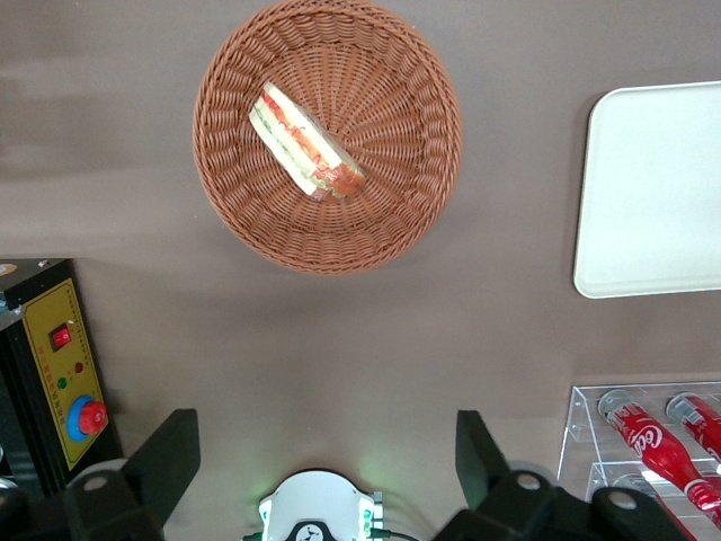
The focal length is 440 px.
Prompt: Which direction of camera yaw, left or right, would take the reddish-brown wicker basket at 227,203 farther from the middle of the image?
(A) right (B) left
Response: (A)

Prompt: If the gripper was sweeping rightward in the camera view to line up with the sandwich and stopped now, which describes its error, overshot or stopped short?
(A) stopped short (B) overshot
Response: (B)

